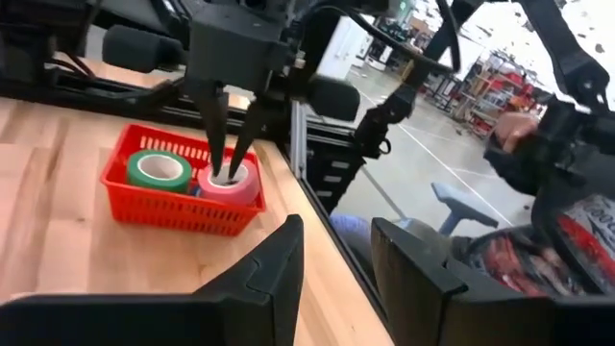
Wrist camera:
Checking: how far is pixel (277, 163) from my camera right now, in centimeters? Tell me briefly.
The camera is separated from pixel (277, 163) by 57.1 cm.

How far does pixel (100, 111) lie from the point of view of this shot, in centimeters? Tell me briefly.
The distance from the camera to pixel (100, 111) is 47.0 cm.

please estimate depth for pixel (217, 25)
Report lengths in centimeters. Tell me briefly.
The estimated depth of pixel (217, 25) from the camera is 20.4 cm.

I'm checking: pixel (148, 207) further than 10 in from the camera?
Yes.

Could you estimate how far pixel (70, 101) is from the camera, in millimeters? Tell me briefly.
From the lens, pixel (70, 101) is about 445 mm away.

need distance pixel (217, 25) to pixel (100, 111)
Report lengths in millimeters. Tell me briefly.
Measured point to point, pixel (217, 25) and pixel (100, 111) are 371 mm apart.

